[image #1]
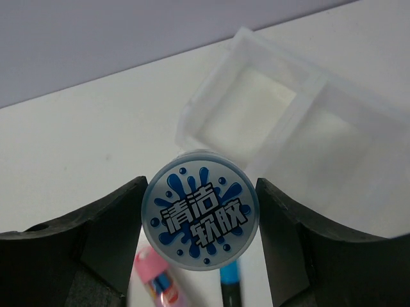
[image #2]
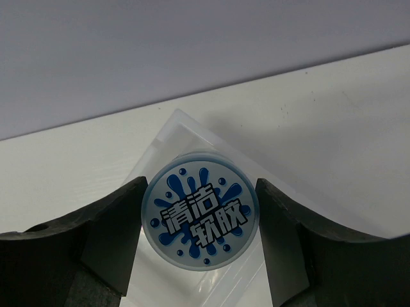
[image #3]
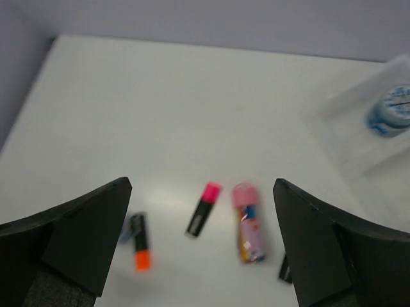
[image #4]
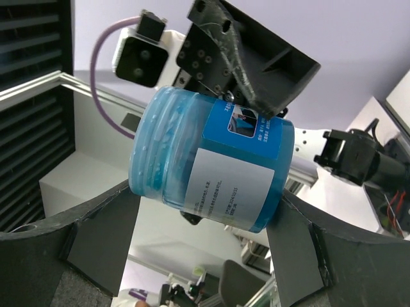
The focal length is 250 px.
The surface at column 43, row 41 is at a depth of 102.8 in.
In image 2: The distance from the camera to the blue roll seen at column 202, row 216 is 4.8 in.
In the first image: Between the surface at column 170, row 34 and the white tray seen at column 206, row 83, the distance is 4.5 in.
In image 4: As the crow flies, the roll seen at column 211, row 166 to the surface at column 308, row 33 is 24.9 in.
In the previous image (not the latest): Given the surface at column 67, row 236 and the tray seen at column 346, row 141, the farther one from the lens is the tray seen at column 346, row 141.
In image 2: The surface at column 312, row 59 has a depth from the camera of 11.2 in.
